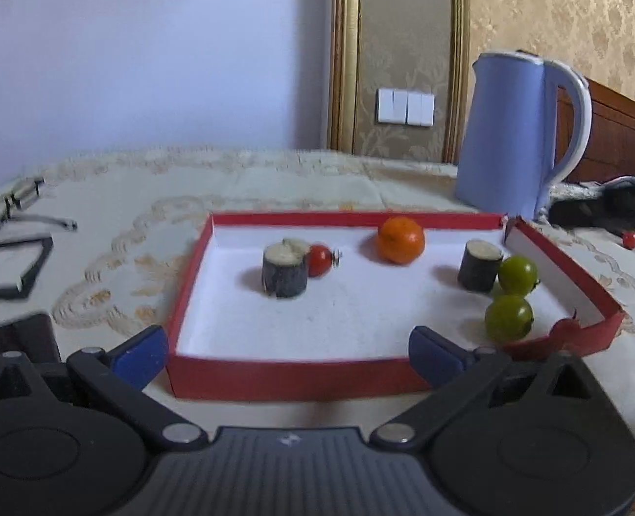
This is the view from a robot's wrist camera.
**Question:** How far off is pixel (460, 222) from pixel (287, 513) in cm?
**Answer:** 35.8 cm.

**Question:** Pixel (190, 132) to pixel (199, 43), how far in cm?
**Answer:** 25.8 cm.

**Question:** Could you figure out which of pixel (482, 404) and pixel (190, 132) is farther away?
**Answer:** Pixel (190, 132).

